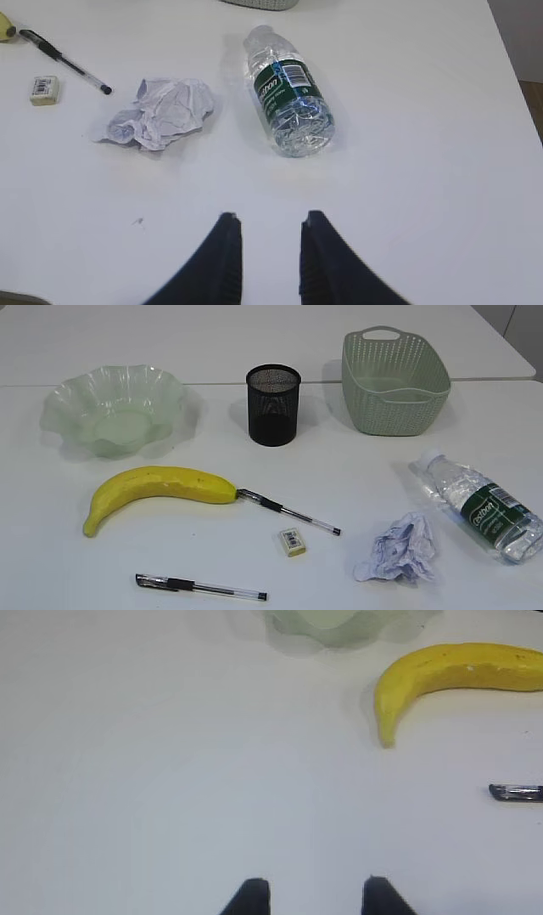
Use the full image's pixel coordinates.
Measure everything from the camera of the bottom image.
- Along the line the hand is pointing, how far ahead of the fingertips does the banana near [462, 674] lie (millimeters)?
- Only counting the approach direction, the banana near [462, 674] is forward of the fingertip plane by 367 mm.
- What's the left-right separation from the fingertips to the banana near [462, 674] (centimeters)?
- Centering the tool tip on the banana near [462, 674] calls for a sideways translation of 14.3 cm to the right.
